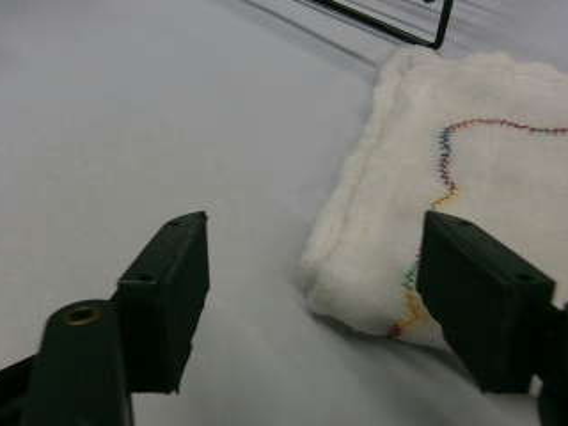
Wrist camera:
the spot at pixel 567,70 camera distance (inches)	7.2
the spot at pixel 542,299 camera distance (inches)	2.6
the spot at pixel 78,162 camera distance (inches)	7.4
the spot at pixel 299,283 camera distance (inches)	5.5
the spot at pixel 563,155 camera distance (inches)	5.4
the spot at pixel 190,240 camera distance (inches)	3.3
the spot at pixel 135,130 distance from viewpoint (inches)	7.7
distance from the spot at pixel 299,283 to the spot at pixel 563,155 (inches)	4.1
